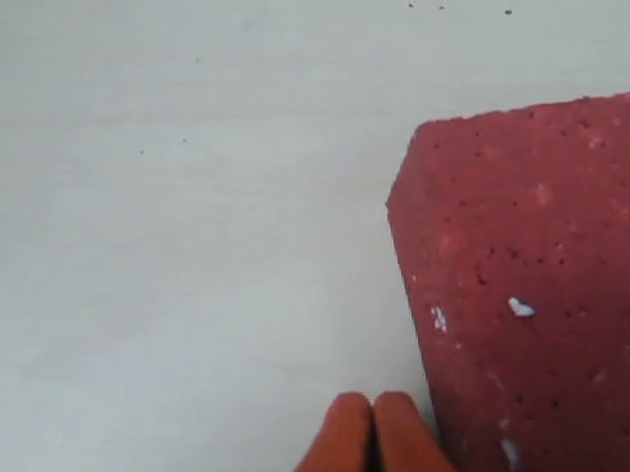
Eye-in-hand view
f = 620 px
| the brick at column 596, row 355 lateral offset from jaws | right 3.9 centimeters |
